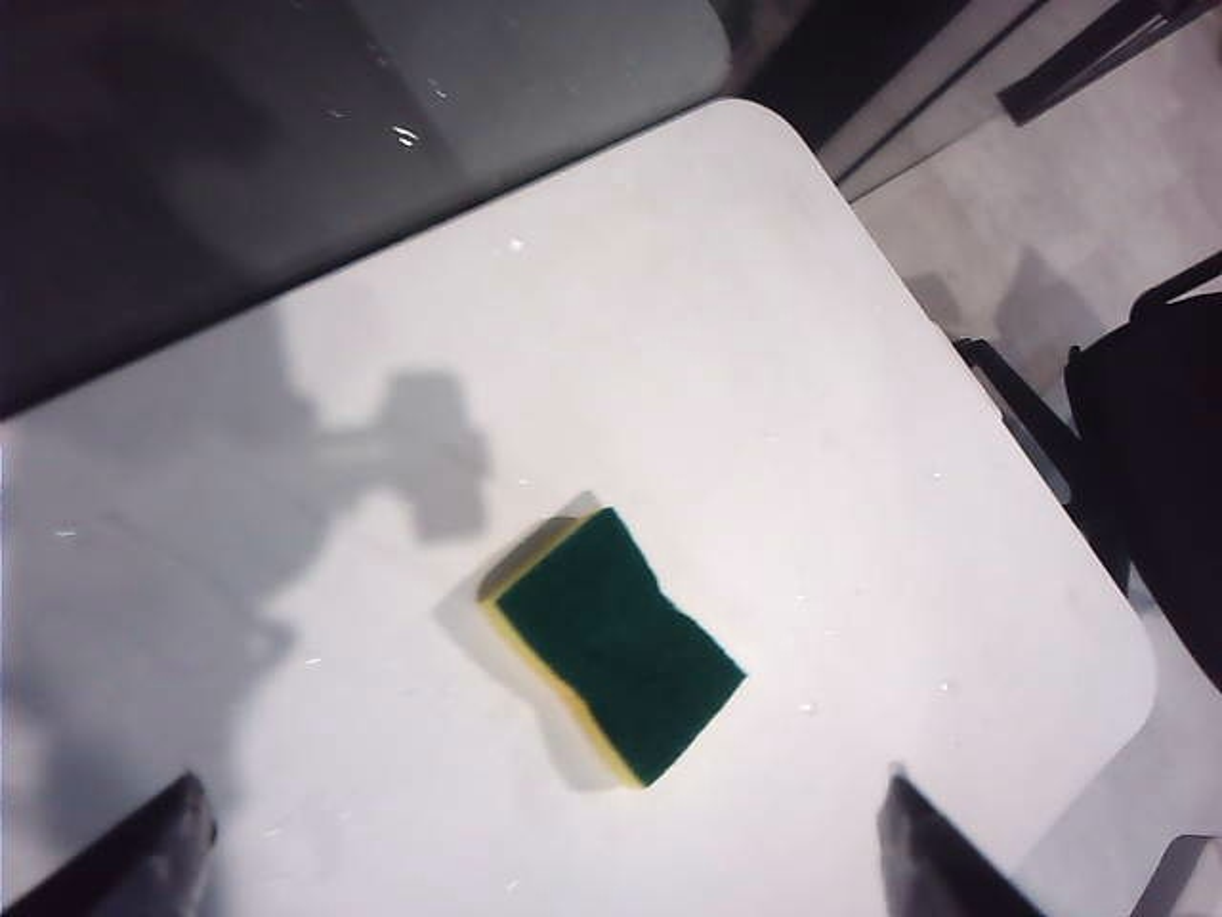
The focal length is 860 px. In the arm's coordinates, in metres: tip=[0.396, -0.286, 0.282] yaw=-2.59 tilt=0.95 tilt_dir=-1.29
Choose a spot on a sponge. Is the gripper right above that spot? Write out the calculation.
Sponge: pixel (615, 644)
Where the gripper would land: (342, 811)
Error right in the picture ≈ 0.103 m
Error up in the picture ≈ 0.070 m
Picture right, in the arm's axes = (cos(yaw), sin(yaw)) = (cos(-2.59), sin(-2.59)) = (-0.852, -0.524)
Picture up, in the arm's axes = (-sin(yaw), cos(yaw)) = (0.524, -0.852)
Move = error right * picture right + error up * picture up = 0.103 * (-0.852, -0.524) + 0.070 * (0.524, -0.852) = (-0.051, -0.114) m
Goal = tip + move = (0.396, -0.286) + (-0.051, -0.114) = (0.345, -0.400) m
Distance to move = sqrt((-0.051)^2 + (-0.114)^2) = 0.125 m
Lined up (within 0.02 m)? 0.125 >= 0.02, so no
